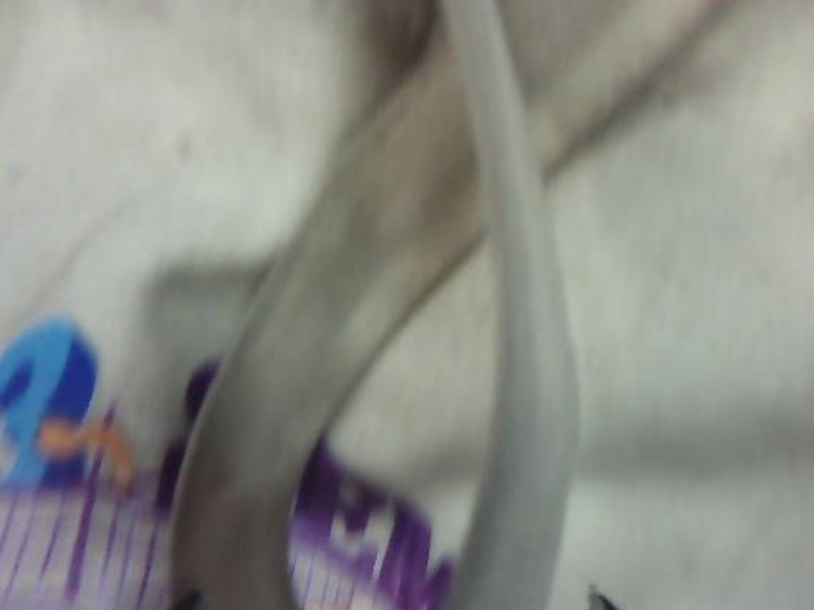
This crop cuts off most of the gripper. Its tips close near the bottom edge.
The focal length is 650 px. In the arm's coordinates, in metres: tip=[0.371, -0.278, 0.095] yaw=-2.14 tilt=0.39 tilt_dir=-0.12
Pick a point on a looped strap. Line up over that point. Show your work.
Looped strap: pixel (526, 357)
Going straight down, the gripper lands at: (456, 481)
Offset right in the picture ≈ 0.014 m
Offset up in the picture ≈ 0.029 m
Picture right, in the arm's axes = (cos(yaw), sin(yaw)) = (cos(-2.14), sin(-2.14)) = (-0.539, -0.842)
Picture up, in the arm's axes = (-sin(yaw), cos(yaw)) = (0.842, -0.539)
Move = offset right × picture right + offset up × picture up = 0.014 × (-0.539, -0.842) + 0.029 × (0.842, -0.539) = (0.017, -0.027) m
Target = tip + move = (0.371, -0.278) + (0.017, -0.027) = (0.388, -0.305) m
Distance to move = √(0.017² + (-0.027)²) = 0.032 m
Lined up before the move (within 0.02 m)? 0.032 ≥ 0.02, so no
